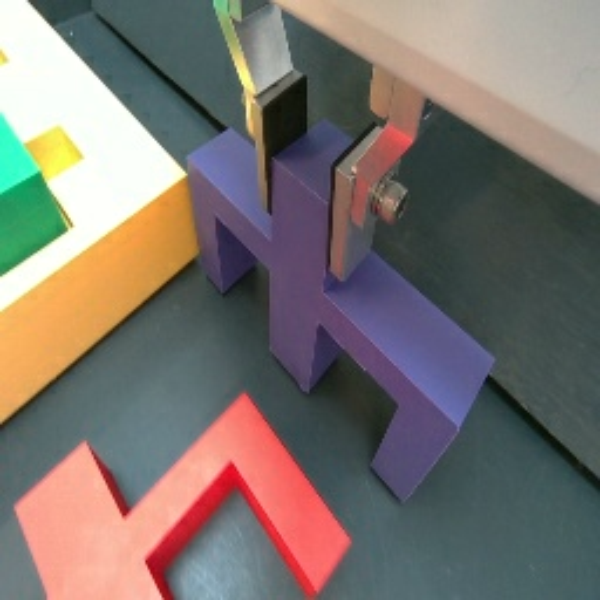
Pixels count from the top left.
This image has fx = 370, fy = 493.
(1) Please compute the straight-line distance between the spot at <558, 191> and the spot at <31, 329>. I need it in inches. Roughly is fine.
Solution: Around 10 inches
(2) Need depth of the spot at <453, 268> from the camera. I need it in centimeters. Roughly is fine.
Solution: Around 22 centimeters
